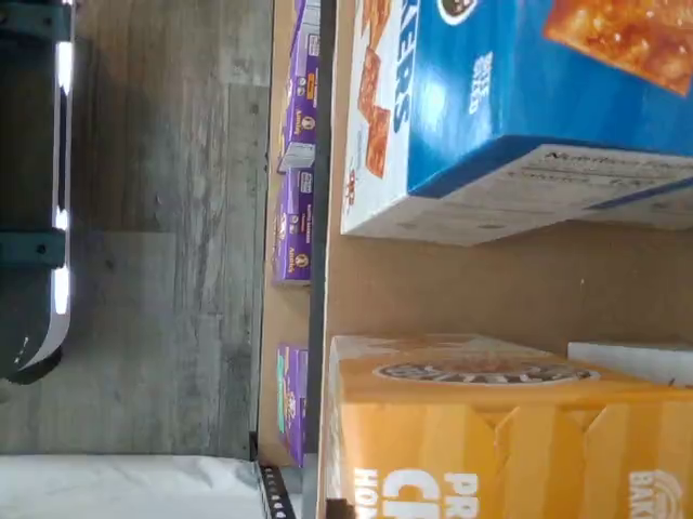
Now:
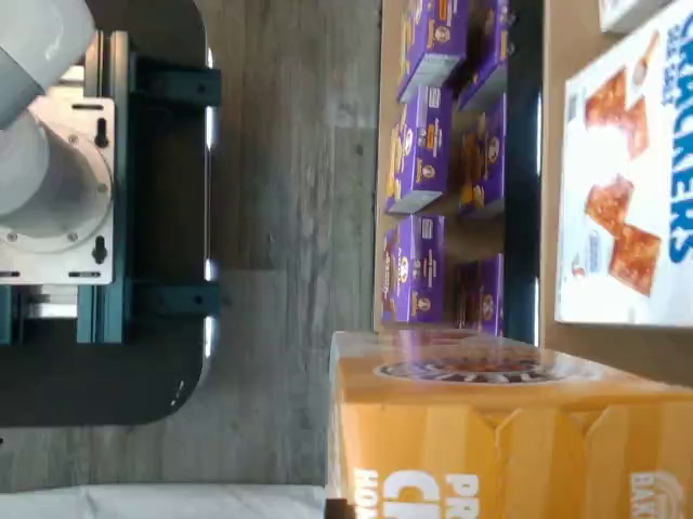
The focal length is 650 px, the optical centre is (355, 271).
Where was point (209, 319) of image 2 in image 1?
[56, 272]
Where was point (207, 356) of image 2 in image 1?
[59, 313]
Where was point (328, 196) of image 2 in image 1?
[221, 155]
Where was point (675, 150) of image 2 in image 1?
[402, 8]
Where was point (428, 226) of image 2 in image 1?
[307, 180]
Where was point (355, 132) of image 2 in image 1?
[250, 90]
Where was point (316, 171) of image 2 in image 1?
[208, 129]
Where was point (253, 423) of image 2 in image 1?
[138, 392]
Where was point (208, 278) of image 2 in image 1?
[58, 227]
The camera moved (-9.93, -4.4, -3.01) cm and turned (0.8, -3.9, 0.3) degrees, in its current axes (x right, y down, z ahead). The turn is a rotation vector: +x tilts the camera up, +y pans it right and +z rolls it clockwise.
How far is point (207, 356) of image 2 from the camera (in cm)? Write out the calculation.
Match in image 1: (59, 313)
Lens distortion: small
Without the rotation = (59, 313) rotated by (-0.8, 3.9, -0.3) degrees = (111, 322)
Parallax in x = 111 − 207 = -96 px
Pixels from centre = 111 − 355 = -244 px
Depth = (focal length × move right − pixels from centre × move ahead) / parallax = (650 × (-9.93) − (-244) × (-3.01)) / (-96) = (-6454.5 − 734.44) / (-96) = -7188.94 / (-96) = 74.9 cm
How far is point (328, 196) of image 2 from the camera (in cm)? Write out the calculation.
Match in image 1: (221, 155)
Lens distortion: small
Without the rotation = (221, 155) rotated by (-0.8, 3.9, -0.3) degrees = (266, 166)
Parallax in x = 266 − 328 = -62 px
Pixels from centre = 266 − 355 = -89 px
Depth = (focal length × move right − pixels from centre × move ahead) / parallax = (650 × (-9.93) − (-89) × (-3.01)) / (-62) = (-6454.5 − 267.89) / (-62) = -6722.39 / (-62) = 108.4 cm
